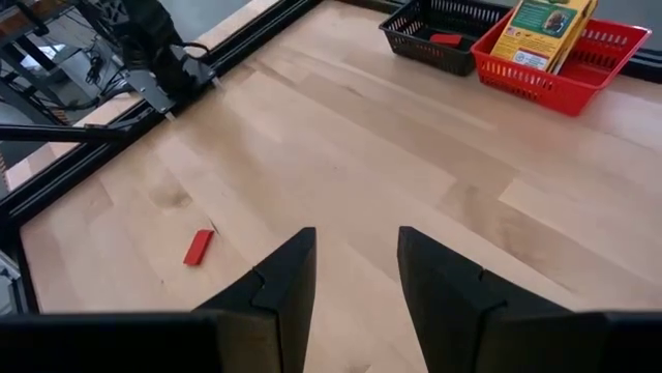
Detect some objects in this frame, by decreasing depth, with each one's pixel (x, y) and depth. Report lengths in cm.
1. black plastic basket: [408, 31]; 55.6 cm
2. red rectangular block: [445, 39]; 52.9 cm
3. red rectangular block: [194, 255]; 41.5 cm
4. red plastic basket: [602, 50]; 41.1 cm
5. yellow cardboard box: [537, 36]; 40.9 cm

